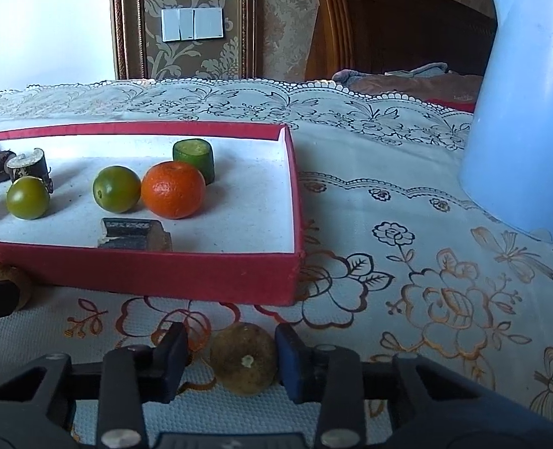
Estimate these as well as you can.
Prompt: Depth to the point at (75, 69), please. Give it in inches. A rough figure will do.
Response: 31

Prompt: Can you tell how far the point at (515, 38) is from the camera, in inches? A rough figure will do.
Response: 9

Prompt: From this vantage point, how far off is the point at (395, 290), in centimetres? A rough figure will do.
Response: 20

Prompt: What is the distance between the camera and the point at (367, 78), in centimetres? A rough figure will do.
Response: 108

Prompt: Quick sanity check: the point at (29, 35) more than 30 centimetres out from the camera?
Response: yes

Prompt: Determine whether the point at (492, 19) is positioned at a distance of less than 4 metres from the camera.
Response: yes

